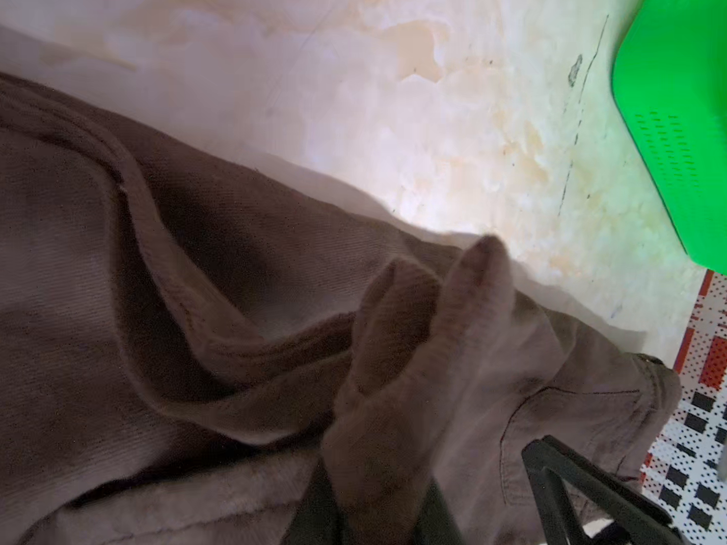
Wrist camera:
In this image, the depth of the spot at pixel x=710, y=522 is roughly 46.2 centimetres.
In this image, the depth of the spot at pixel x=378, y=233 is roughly 18.4 centimetres.
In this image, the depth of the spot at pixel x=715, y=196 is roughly 28.9 centimetres.
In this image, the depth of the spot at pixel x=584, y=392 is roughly 30.3 centimetres.
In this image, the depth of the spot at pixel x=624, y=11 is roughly 26.1 centimetres.
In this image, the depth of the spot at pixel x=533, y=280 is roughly 28.4 centimetres.
